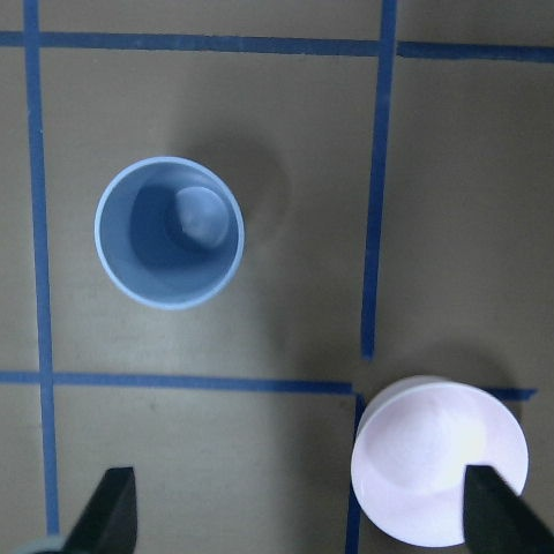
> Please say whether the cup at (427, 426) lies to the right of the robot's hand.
yes
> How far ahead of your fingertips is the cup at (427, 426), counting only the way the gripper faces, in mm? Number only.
233
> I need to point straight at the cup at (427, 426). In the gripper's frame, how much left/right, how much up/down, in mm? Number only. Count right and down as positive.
113, 78
